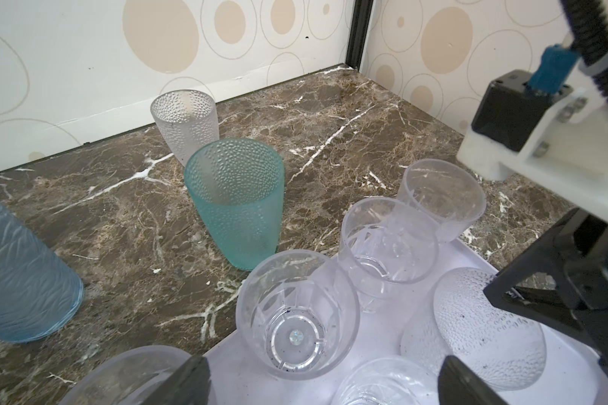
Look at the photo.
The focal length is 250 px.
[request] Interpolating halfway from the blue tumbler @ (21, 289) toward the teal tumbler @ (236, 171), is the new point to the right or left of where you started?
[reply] right
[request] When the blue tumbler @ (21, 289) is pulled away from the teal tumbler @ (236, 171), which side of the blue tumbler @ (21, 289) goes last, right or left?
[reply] right
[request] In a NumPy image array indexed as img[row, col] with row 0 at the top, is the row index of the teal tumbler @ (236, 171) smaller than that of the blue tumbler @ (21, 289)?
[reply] yes
